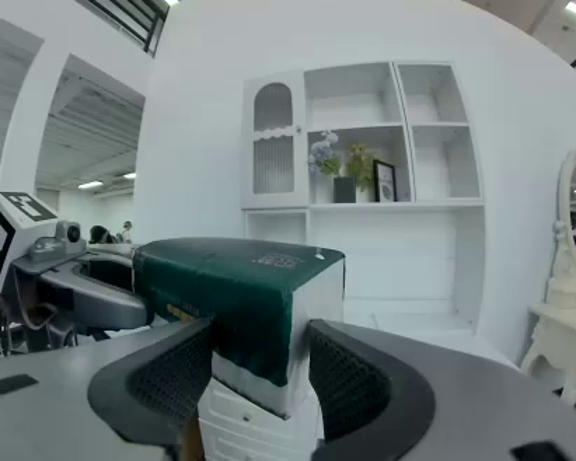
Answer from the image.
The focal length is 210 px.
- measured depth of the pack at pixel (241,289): 0.102 m
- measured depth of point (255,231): 0.982 m
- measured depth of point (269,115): 0.867 m
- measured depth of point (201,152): 1.268 m
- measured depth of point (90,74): 0.957 m
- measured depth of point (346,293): 1.030 m
